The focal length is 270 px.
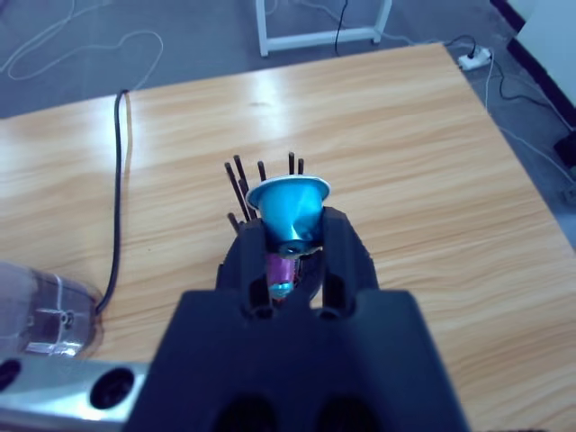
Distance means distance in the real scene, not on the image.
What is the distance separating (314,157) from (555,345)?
388 millimetres

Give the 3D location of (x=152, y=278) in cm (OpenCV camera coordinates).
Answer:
(-18.0, 6.2, 33.5)

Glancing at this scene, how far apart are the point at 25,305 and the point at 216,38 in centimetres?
194.5

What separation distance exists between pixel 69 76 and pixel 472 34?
2496 mm

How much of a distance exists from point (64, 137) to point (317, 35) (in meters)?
1.637

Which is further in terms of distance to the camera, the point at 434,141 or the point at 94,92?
the point at 94,92

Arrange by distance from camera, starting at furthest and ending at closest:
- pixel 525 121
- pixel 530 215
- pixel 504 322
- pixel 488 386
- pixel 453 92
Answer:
pixel 525 121
pixel 453 92
pixel 530 215
pixel 504 322
pixel 488 386

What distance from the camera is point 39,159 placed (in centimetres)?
39.8

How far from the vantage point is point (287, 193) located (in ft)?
0.379

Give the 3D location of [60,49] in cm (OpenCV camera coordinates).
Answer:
(-148.2, -112.9, 161.7)

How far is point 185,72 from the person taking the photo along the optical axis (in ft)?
5.072

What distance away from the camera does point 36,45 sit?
5.373ft

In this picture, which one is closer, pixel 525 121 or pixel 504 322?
pixel 504 322

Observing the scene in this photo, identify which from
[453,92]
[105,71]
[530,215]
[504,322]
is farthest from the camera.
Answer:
[105,71]

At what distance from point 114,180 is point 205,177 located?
131 millimetres

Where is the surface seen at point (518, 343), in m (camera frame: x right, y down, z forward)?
(0.264, 0.136, 0.311)

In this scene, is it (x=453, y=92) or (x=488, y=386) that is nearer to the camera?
(x=488, y=386)

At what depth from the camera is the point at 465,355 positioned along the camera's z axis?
1.007 feet

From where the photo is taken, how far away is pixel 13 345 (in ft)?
0.664

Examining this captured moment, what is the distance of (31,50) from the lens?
5.309 feet

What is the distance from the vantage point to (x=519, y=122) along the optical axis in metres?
1.409

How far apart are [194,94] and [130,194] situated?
0.203 m

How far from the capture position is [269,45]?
1.575 metres
